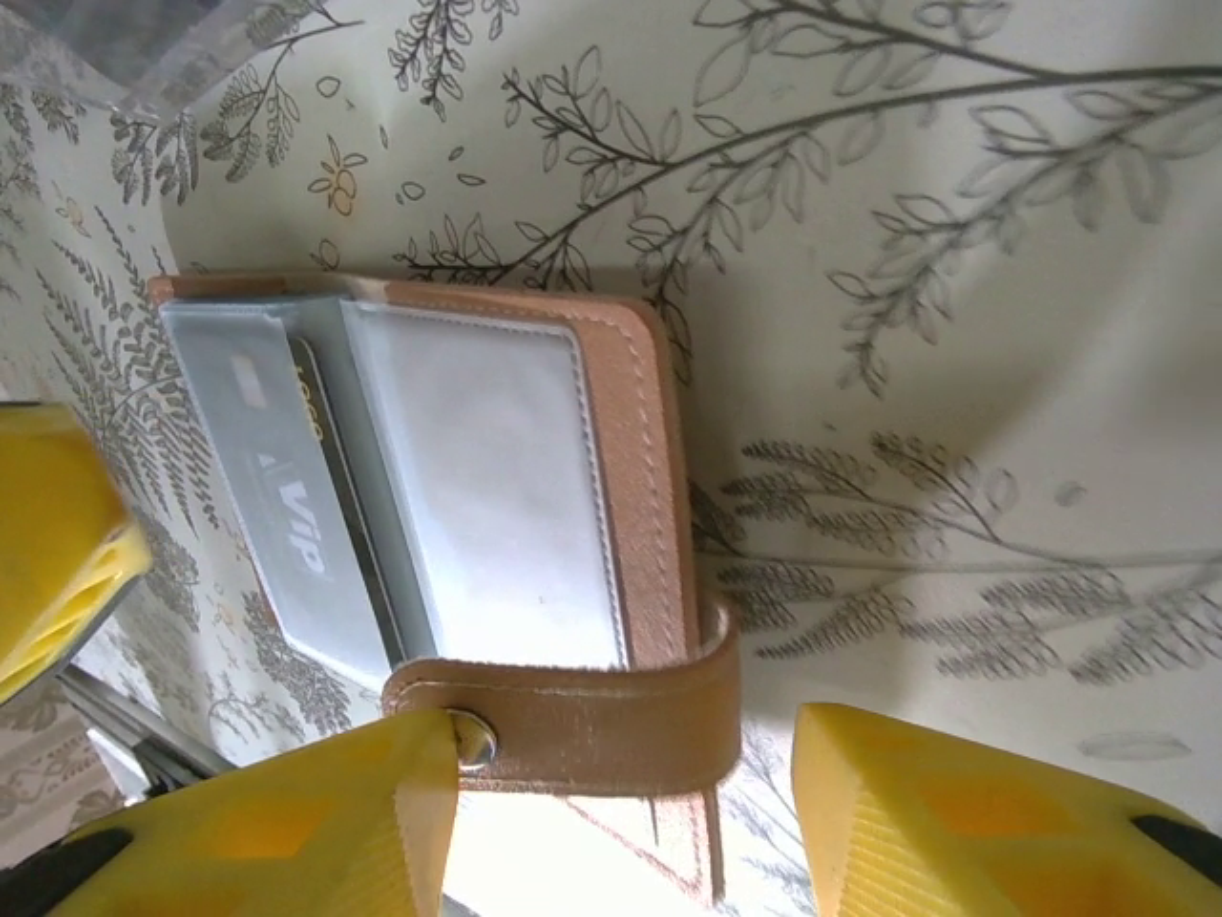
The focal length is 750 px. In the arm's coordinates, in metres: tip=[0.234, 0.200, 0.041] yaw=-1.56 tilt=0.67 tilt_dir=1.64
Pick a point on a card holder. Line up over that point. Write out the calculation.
Card holder: pixel (524, 593)
Where the gripper would land: (628, 740)
Gap right in the image ≈ -0.037 m
Gap up in the image ≈ -0.006 m (measured in the arm's xy plane; from this camera angle, the point appears above the landing spot)
Image right, in the arm's axes = (cos(yaw), sin(yaw)) = (cos(-1.56), sin(-1.56)) = (0.011, -1.000)
Image up, in the arm's axes = (-sin(yaw), cos(yaw)) = (1.000, 0.011)
Move = gap right × image right + gap up × image up = -0.037 × (0.011, -1.000) + (-0.006) × (1.000, 0.011) = (-0.006, 0.037) m
New position = tip + move = (0.234, 0.200) + (-0.006, 0.037) = (0.228, 0.237) m
Distance to move = √((-0.006)² + 0.037²) = 0.037 m
Lined up before the move (within 0.02 m)? 0.037 ≥ 0.02, so no
